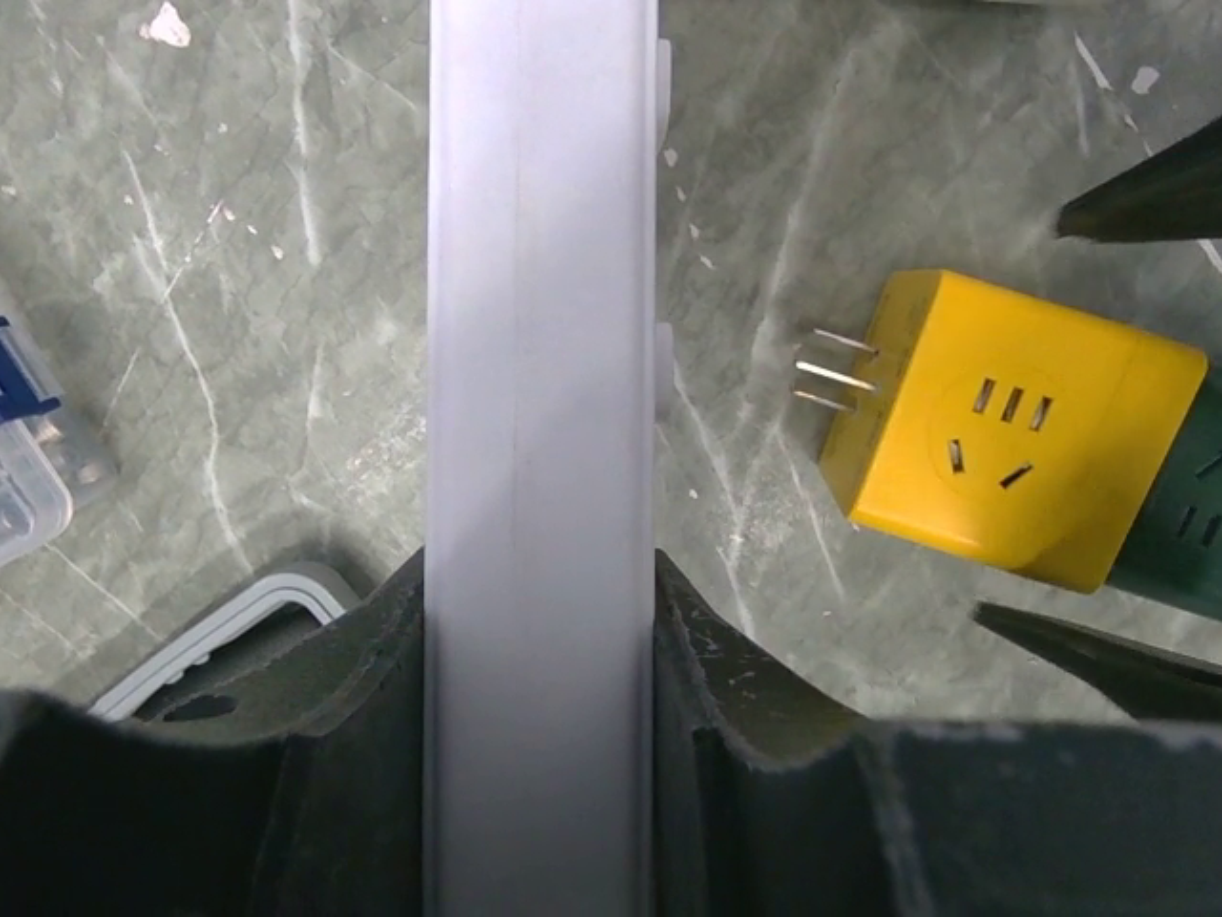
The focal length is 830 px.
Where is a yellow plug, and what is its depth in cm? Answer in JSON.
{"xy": [1016, 400], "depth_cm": 17.7}
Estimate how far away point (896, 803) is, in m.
0.04
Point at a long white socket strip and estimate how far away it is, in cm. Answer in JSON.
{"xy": [543, 119], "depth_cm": 10.5}
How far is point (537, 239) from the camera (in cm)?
10.5
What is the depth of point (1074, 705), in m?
0.27
